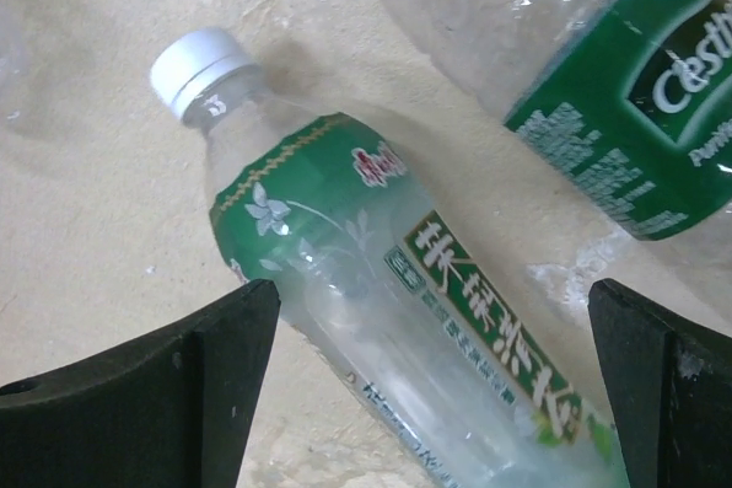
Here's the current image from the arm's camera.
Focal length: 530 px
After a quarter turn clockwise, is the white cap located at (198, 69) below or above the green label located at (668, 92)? above
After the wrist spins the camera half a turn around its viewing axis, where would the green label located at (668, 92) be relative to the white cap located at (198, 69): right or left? left
